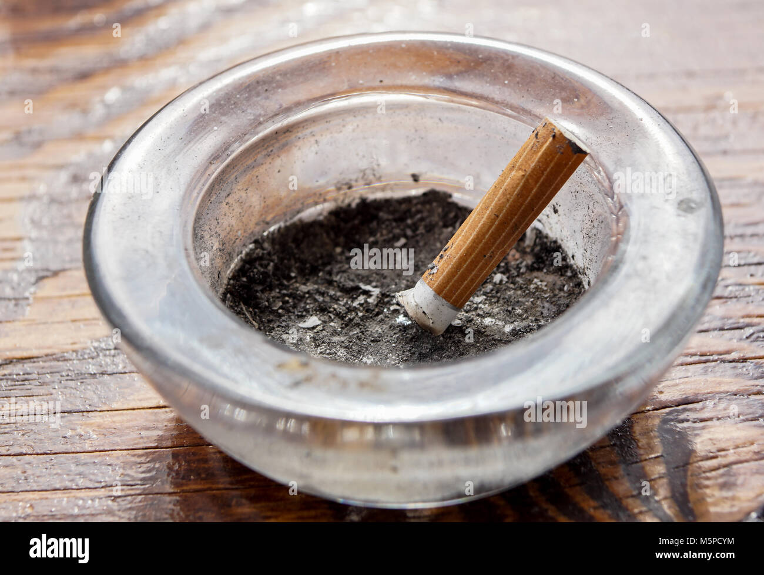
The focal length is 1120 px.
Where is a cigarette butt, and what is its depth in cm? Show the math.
Location: (493, 227)
Endpoints: (417, 323), (567, 134)
Span in pixels = √((567 − 417)² + (323 − 134)²) = 241 px
True span ≈ 3.6 cm
Distance = focal length × true span ÷ span in pixels = 1120 × 3.6 ÷ 241 = 16.7 cm
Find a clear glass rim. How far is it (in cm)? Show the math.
Location: (414, 384)
Endpoints: (89, 279), (717, 266)
Span in pixels = √((717 − 89)² + (279 − 266)²) = 628 px
True span ≈ 8.3 cm
Distance = focal length × true span ÷ span in pixels = 1120 × 8.3 ÷ 628 = 14.8 cm
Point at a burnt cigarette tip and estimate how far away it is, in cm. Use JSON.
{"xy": [427, 308], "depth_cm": 17.1}
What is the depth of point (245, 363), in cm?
14.4
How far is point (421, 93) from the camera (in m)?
0.189
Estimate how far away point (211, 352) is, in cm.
14.5
